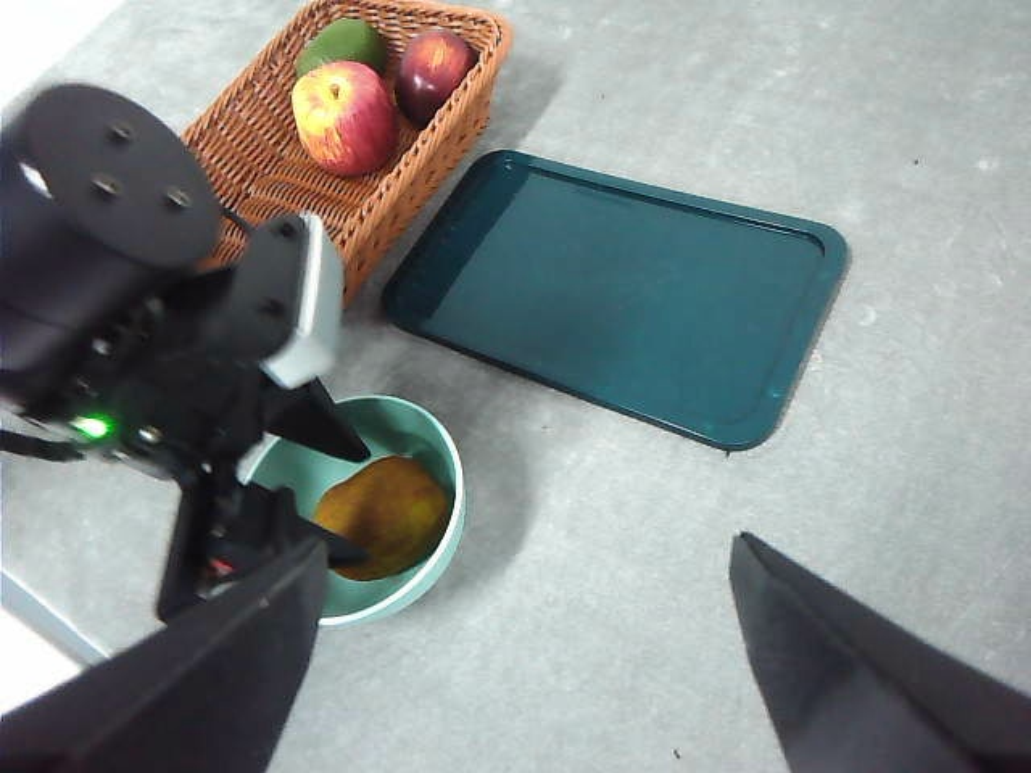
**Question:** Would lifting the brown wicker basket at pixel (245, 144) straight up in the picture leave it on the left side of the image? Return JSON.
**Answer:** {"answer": "yes"}

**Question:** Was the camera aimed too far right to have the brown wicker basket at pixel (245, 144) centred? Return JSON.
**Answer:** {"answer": "yes"}

